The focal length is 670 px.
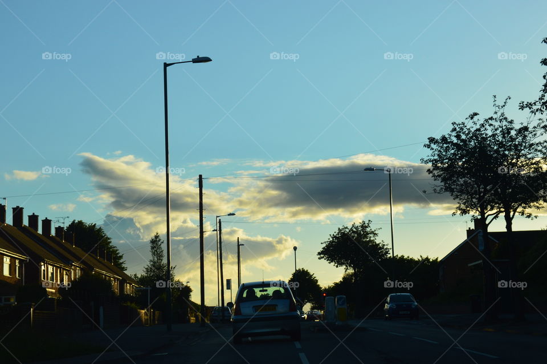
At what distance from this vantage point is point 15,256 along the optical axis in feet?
150

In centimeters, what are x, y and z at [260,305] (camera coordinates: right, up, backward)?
(-36, -350, -1903)

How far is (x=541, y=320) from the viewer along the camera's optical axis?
26500mm

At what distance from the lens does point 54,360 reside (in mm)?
14680

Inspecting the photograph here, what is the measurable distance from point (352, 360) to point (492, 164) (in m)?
16.1

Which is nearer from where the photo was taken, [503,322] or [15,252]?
[503,322]

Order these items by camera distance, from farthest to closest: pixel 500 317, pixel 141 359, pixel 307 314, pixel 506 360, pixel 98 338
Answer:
pixel 307 314, pixel 500 317, pixel 98 338, pixel 141 359, pixel 506 360

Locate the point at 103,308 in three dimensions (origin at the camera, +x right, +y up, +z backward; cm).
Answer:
(-1117, -833, -4403)

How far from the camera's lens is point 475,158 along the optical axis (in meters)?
27.0

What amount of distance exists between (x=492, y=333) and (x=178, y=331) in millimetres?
15986

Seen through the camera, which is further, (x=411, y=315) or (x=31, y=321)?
(x=411, y=315)

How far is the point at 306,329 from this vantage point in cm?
2889

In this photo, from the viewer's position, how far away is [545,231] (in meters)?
52.1

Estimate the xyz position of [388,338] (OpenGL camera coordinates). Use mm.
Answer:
(3461, -4675, -20109)

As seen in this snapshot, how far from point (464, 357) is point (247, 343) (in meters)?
8.81

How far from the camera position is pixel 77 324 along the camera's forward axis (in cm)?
3388

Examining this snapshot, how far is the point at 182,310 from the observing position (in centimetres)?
6681

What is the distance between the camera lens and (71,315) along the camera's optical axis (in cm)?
3256

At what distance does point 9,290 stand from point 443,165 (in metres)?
29.5

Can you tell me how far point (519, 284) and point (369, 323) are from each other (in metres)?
11.0

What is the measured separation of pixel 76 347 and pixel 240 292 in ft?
16.0

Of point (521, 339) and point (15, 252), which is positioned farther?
point (15, 252)

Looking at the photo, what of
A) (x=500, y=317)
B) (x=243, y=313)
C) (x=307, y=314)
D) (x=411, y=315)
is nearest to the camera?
(x=243, y=313)
